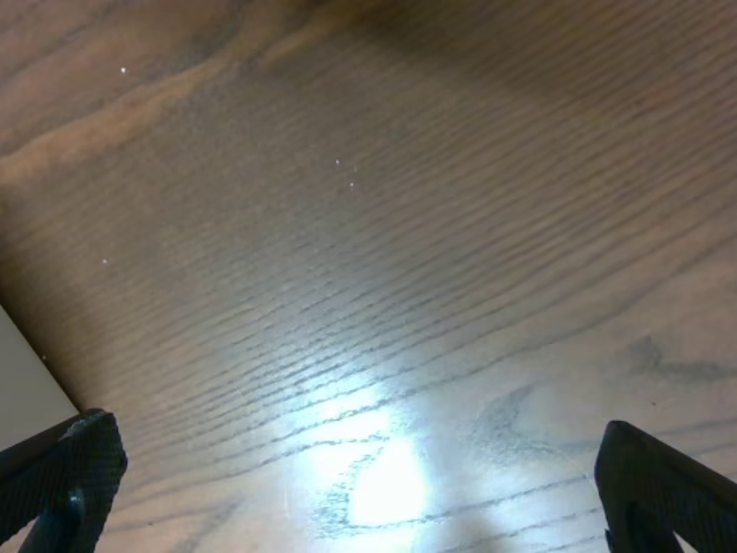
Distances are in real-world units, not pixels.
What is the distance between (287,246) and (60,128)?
0.373 ft

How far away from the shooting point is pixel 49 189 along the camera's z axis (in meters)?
0.221

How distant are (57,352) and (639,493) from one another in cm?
25.3

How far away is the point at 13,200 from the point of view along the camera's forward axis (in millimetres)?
223

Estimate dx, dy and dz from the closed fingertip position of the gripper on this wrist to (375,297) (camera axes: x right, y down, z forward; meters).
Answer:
(0.006, -0.025, 0.134)

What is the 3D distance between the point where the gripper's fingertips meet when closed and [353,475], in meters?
0.169

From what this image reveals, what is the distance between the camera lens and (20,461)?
74 mm

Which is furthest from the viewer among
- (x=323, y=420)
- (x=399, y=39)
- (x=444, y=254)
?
(x=323, y=420)

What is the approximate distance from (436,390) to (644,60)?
16.6 centimetres

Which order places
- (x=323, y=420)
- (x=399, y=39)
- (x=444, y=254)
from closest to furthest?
(x=399, y=39) → (x=444, y=254) → (x=323, y=420)

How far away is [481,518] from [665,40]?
0.761 feet

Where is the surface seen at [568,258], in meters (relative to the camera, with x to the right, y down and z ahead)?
(0.088, -0.008, 0.223)

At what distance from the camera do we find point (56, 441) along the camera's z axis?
0.080m

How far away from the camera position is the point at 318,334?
234 mm

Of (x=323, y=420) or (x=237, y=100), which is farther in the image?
(x=323, y=420)

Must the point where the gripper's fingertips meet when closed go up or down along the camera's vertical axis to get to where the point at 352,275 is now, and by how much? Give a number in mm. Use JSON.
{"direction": "up", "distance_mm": 35}

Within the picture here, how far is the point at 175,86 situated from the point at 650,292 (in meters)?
0.227

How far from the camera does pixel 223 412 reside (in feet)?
0.803

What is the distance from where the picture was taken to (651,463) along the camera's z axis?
0.259 feet

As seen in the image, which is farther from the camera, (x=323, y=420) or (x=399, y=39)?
(x=323, y=420)

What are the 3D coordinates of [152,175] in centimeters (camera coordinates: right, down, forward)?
(-9.7, -4.5, 21.9)

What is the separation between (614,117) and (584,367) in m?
0.111

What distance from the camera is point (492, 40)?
0.666 feet

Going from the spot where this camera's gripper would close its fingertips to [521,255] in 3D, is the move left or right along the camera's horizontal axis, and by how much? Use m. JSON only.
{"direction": "right", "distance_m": 0.071}

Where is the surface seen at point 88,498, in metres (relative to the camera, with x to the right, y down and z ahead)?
(-0.049, 0.039, 0.085)

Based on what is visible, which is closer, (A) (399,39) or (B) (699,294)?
(A) (399,39)

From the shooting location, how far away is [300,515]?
257mm
